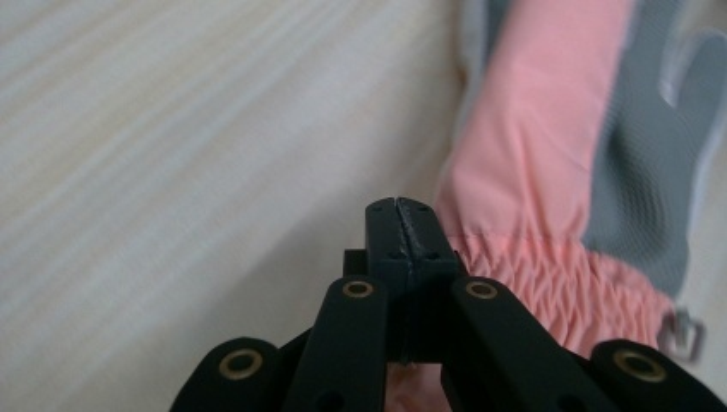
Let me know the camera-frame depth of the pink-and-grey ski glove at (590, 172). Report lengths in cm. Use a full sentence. From the lens, the pink-and-grey ski glove at (590, 172) is about 14.6 cm away.
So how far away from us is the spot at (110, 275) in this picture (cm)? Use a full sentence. The distance from the camera to the spot at (110, 275) is 11.8 cm.
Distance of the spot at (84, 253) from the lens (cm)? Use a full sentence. From where the picture was taken, the spot at (84, 253) is about 11.9 cm away.
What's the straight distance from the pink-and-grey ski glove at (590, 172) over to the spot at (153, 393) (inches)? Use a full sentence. From the pink-and-grey ski glove at (590, 172) to the spot at (153, 393) it is 6.8 in.
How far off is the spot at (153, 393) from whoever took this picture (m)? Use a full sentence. The z-distance from the camera to the spot at (153, 393) is 0.112 m.
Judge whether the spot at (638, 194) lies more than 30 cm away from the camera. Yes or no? no
